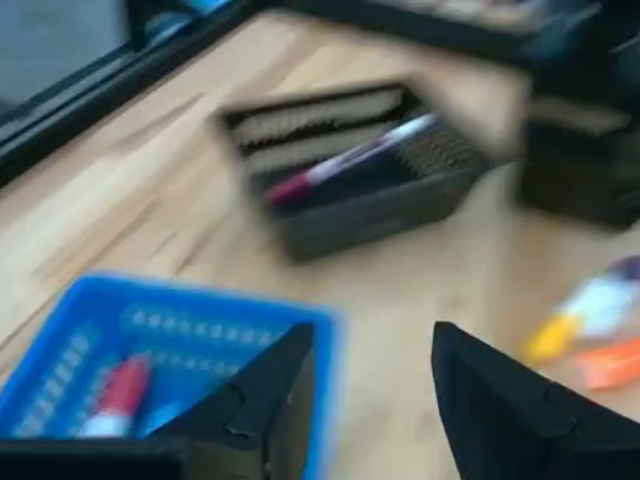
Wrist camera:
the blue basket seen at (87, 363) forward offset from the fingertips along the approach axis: 7.4 cm
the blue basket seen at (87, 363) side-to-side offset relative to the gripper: left 11.5 cm
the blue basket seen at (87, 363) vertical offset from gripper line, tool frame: down 5.1 cm
